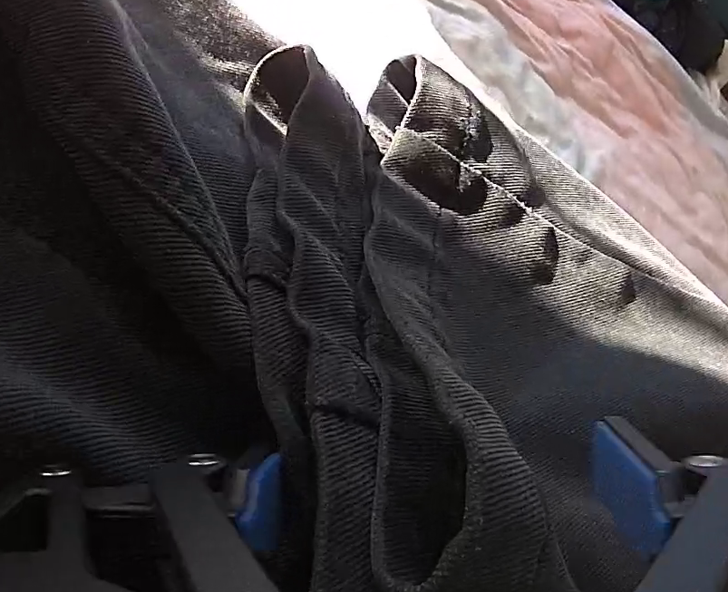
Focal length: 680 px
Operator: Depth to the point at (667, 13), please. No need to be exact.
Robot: 1332 millimeters
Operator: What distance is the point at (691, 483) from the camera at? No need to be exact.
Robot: 99 millimeters
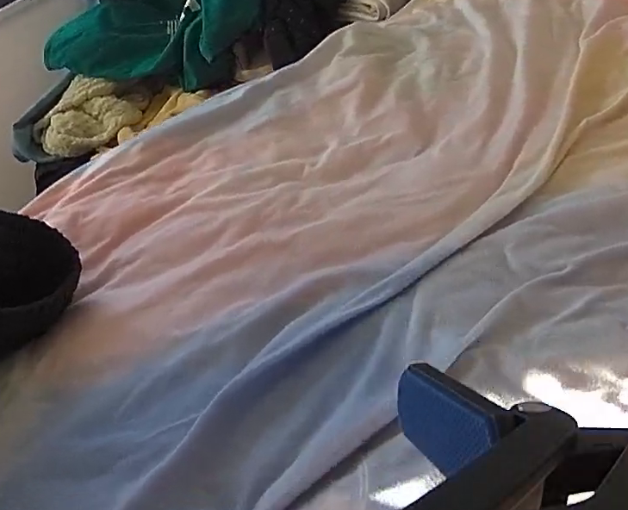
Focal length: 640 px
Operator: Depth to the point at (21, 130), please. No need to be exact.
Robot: 1500 millimeters
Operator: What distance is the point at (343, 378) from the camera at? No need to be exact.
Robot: 348 millimeters
